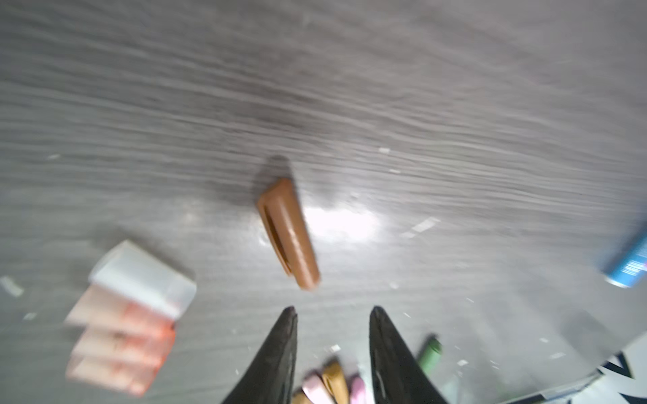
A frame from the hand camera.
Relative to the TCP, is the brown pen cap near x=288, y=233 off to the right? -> No
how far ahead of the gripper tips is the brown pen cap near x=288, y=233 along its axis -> 1.8cm
